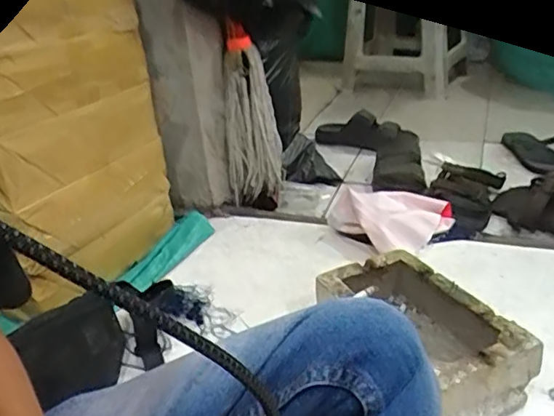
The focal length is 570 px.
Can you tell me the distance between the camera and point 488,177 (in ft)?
4.050

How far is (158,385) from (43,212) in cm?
40.6

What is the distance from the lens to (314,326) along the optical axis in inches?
13.19

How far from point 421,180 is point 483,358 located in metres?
0.714

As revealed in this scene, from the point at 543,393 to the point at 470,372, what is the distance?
0.134 meters

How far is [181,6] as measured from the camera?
34.22 inches

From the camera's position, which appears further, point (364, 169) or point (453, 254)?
point (364, 169)

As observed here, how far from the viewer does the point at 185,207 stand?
3.221ft

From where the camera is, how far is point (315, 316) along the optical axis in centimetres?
34.5

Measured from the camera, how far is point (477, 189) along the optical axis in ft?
3.721

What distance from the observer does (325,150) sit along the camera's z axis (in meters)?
1.333

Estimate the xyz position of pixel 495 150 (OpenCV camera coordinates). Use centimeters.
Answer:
(57.5, -15.0, 149.8)

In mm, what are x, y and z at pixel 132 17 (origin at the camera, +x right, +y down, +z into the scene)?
(-206, -271, 811)

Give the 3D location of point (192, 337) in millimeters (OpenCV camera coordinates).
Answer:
(-27, 41, 181)

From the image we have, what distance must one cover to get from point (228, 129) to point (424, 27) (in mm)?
1114

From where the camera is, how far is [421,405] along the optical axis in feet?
1.035

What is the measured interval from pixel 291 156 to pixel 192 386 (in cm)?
95.2

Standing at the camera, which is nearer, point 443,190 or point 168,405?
point 168,405

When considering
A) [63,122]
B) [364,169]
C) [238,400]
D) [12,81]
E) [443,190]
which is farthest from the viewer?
[364,169]

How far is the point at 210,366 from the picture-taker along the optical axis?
1.132 ft

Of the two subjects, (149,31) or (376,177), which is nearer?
(149,31)

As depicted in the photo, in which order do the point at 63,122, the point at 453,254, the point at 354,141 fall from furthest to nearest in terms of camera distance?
the point at 354,141
the point at 453,254
the point at 63,122

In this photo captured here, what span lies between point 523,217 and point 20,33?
3.172 feet
